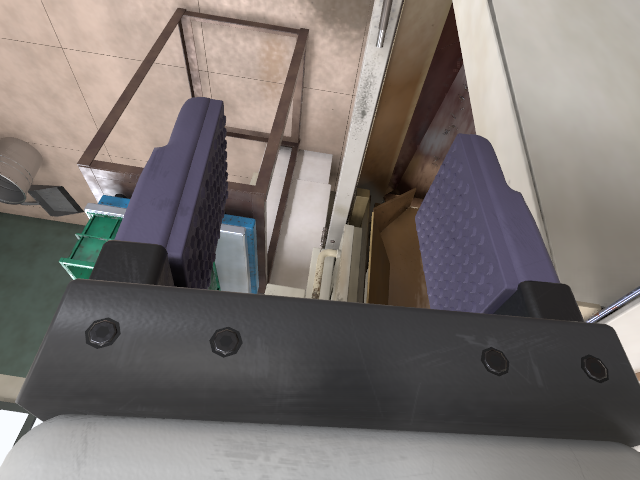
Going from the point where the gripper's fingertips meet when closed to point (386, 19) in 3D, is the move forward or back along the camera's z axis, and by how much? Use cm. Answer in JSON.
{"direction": "forward", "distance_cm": 50.9}

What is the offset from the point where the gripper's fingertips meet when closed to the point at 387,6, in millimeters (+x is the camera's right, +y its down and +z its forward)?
(98, -329, 493)

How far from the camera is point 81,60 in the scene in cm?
172.0

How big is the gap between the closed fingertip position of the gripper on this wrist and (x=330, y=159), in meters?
1.86

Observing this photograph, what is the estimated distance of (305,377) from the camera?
6.1 cm

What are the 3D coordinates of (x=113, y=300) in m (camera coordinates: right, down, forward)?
(-0.032, 0.009, 0.064)

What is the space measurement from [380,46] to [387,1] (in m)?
0.07

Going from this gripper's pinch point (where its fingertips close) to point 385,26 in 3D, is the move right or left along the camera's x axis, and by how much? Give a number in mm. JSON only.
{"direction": "right", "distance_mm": 99}

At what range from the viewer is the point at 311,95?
5.649ft

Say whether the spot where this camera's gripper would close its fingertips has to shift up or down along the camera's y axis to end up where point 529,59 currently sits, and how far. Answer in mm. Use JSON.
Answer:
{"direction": "up", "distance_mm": 134}

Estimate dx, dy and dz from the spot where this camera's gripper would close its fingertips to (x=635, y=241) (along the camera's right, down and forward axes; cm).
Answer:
(18.8, 2.4, 12.3)

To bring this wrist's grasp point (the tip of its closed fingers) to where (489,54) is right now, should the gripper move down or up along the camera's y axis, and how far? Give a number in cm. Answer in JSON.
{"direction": "up", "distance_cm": 14.8}

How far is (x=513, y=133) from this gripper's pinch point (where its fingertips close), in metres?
0.23

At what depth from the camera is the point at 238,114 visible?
6.069 feet

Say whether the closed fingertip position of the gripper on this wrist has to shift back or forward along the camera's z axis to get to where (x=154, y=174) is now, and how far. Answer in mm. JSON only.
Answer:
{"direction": "back", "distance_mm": 40}

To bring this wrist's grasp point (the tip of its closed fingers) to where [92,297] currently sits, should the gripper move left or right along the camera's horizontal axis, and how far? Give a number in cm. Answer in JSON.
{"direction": "left", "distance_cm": 3.9}

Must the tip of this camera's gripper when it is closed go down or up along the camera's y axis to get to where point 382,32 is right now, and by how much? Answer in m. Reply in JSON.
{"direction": "up", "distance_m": 0.306}

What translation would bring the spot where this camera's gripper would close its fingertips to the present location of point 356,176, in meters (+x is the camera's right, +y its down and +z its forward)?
(0.079, -0.122, 0.816)
